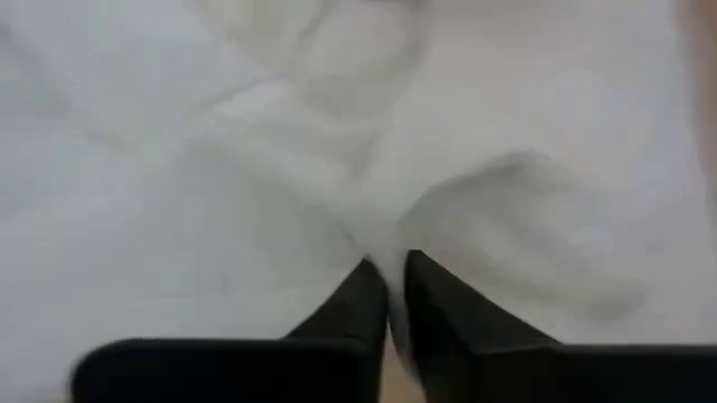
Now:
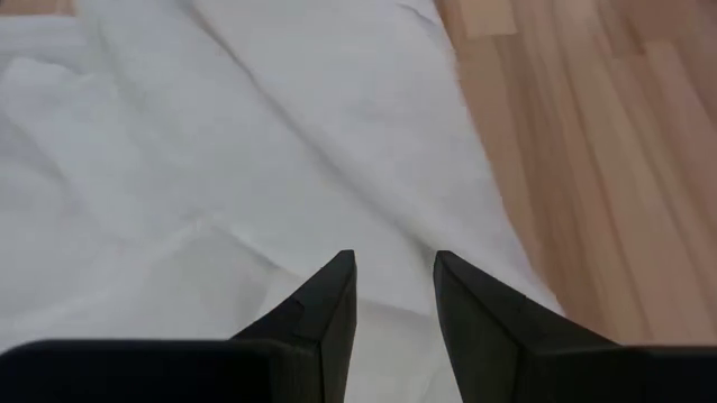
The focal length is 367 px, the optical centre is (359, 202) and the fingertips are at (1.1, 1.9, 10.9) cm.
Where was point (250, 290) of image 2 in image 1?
[287, 218]
